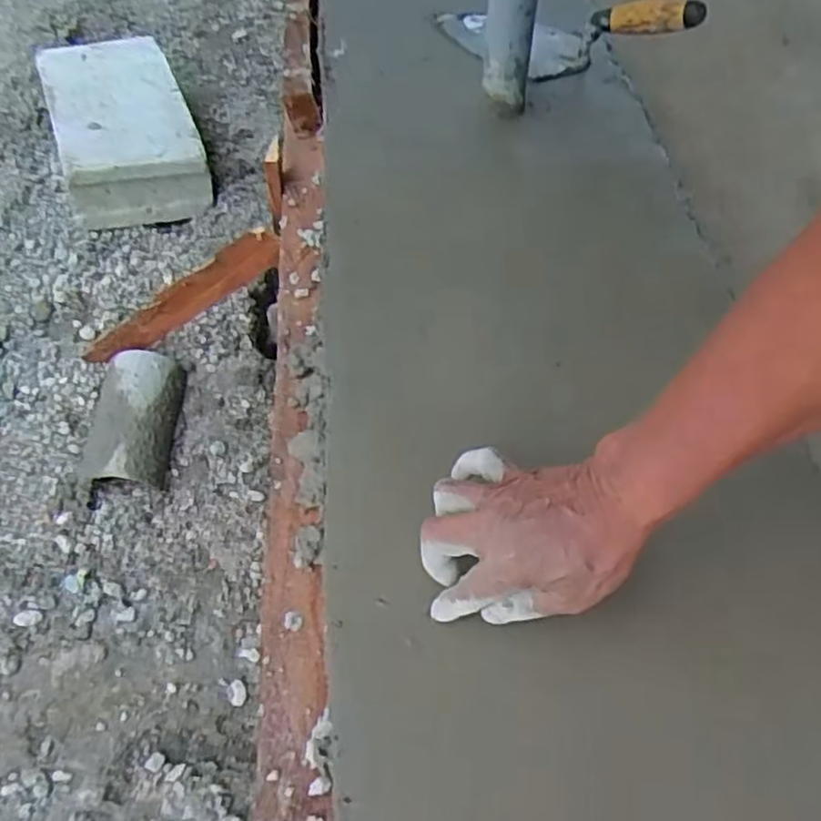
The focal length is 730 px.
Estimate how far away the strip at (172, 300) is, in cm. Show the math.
Edges: (92, 363), (277, 238)
Physical span ≈ 26.1 cm
Apparent span = √((277 − 92)² + (363 − 238)²) = 223 px
Depth = focal length × physical span ÷ apparent span = 730 × 26.1 ÷ 223 = 85.4 cm
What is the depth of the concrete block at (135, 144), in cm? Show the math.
Edges: (104, 41), (149, 225)
Physical span ≈ 29.2 cm
Apparent span = √((149 − 104)² + (225 − 41)²) = 189 px
Depth = focal length × physical span ÷ apparent span = 730 × 29.2 ÷ 189 = 112.8 cm
